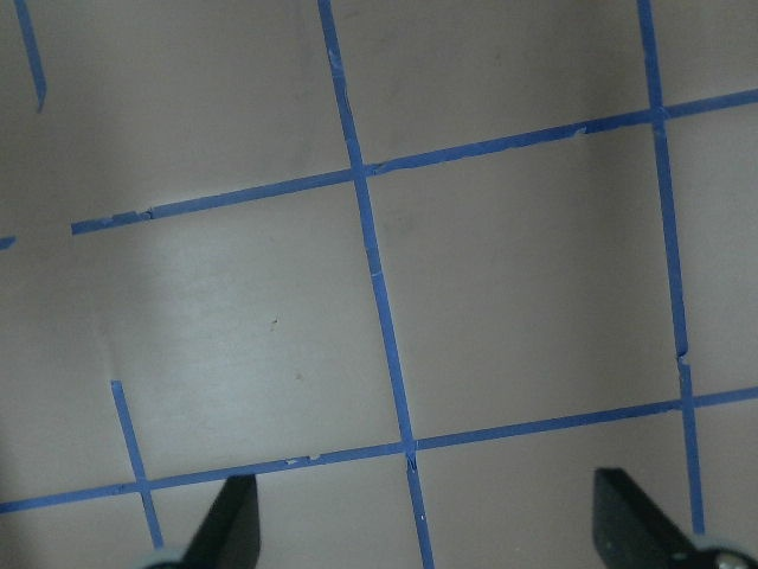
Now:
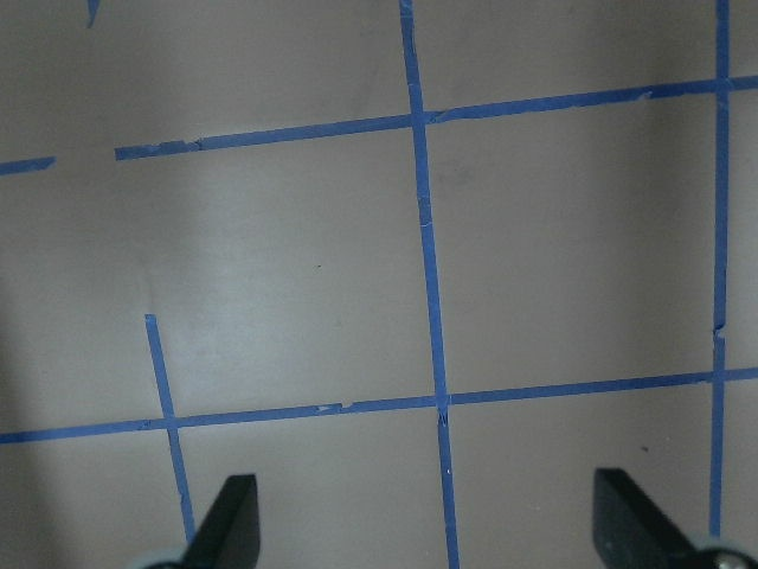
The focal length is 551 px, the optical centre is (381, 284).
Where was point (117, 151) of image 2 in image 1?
[73, 226]
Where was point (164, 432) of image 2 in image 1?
[137, 495]
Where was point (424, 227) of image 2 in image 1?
[375, 276]
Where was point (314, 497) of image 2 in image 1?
[291, 552]
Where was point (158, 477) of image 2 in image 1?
[135, 540]
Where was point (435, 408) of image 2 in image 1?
[402, 454]
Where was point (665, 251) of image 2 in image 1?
[617, 283]
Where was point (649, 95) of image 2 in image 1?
[584, 131]
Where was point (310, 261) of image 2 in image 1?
[266, 317]
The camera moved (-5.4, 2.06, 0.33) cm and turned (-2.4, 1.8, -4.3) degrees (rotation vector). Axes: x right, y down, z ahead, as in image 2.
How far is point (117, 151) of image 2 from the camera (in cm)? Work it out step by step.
In image 1: (73, 226)
Lens distortion: small
Corrected for the turn = (73, 226) rotated by (2.4, -1.8, 4.3) degrees = (54, 177)
Disparity in x = 54 - 117 = -63 px
Pixels from centre = 54 - 381 = -327 px
Depth = (focal length * move right - pixels from centre * move ahead) / disparity = (551 * (-5.4) - (-327) * 0.33) / (-63) = (-2975.4 - (-107.91)) / (-63) = -2867.49 / (-63) = 45.5 cm
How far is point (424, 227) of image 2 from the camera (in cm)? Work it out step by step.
In image 1: (375, 276)
Lens distortion: small
Corrected for the turn = (375, 276) rotated by (2.4, -1.8, 4.3) degrees = (359, 252)
Disparity in x = 359 - 424 = -65 px
Pixels from centre = 359 - 381 = -22 px
Depth = (focal length * move right - pixels from centre * move ahead) / disparity = (551 * (-5.4) - (-22) * 0.33) / (-65) = (-2975.4 - (-7.26)) / (-65) = -2968.14 / (-65) = 45.7 cm
